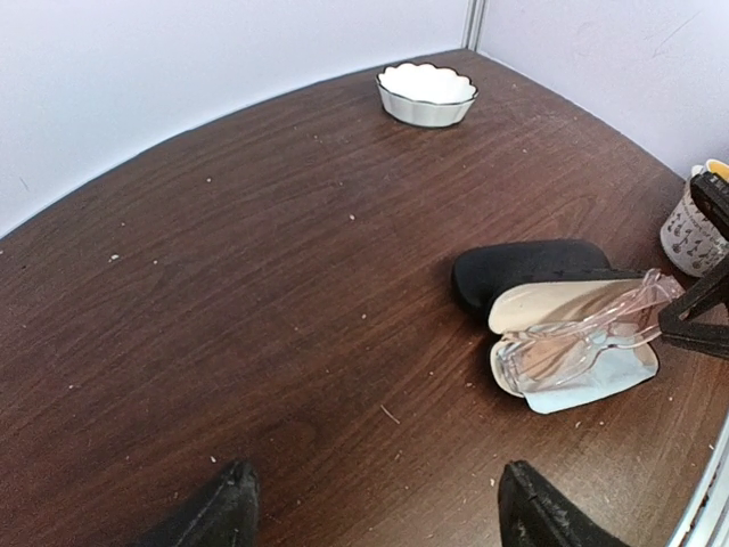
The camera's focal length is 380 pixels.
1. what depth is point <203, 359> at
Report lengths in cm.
27.8 cm.
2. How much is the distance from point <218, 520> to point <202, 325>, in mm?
252 mm.
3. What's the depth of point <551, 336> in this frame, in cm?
27.1 cm.
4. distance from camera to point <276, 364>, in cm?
28.1 cm.
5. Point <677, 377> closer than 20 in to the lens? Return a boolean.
True
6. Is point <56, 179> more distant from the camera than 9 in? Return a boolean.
True
